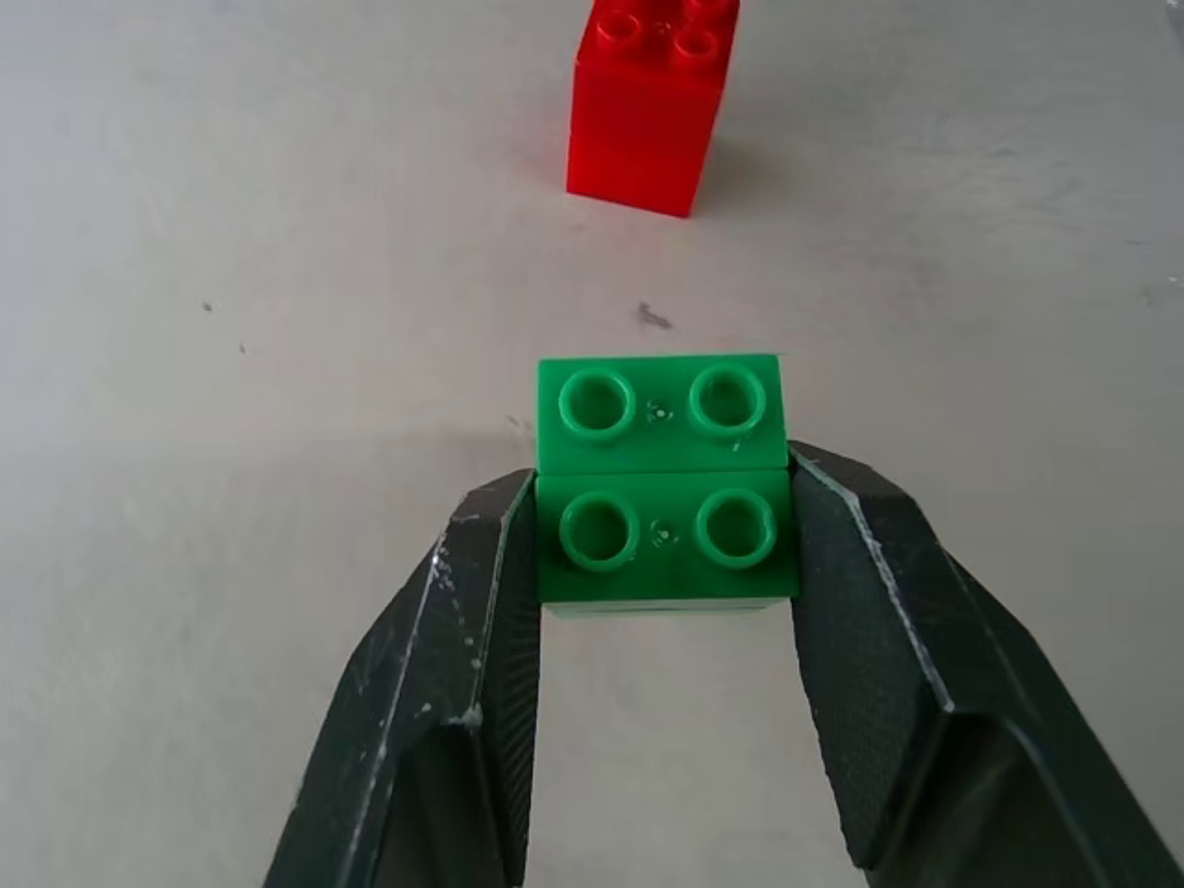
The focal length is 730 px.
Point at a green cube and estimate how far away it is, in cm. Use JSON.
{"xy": [696, 411], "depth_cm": 9.5}
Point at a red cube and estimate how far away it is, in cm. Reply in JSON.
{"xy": [652, 60], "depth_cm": 14.1}
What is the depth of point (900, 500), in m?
0.075
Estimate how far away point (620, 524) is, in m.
0.094
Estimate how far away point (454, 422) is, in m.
0.144
